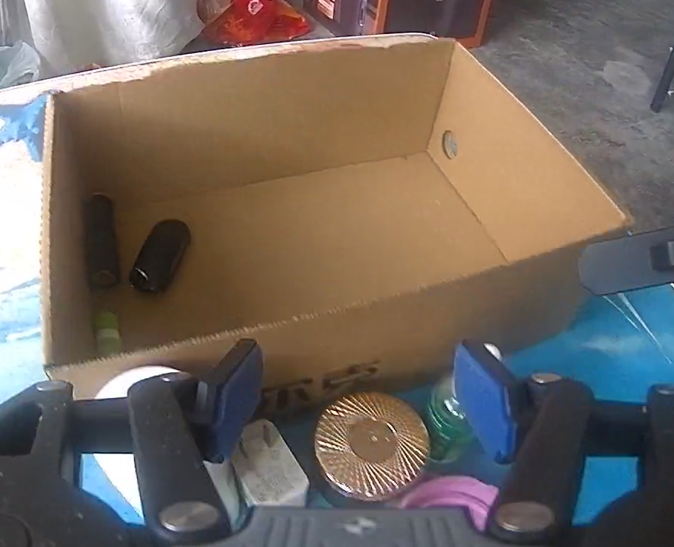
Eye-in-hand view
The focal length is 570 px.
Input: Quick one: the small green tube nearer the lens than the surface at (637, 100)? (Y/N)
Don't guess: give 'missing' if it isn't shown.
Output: Y
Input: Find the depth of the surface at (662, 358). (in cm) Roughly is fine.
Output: 38cm
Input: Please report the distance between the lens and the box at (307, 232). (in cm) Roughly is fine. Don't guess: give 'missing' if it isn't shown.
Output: 43cm
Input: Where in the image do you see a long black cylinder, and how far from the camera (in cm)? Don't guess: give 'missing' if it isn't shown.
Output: (102, 238), 38cm
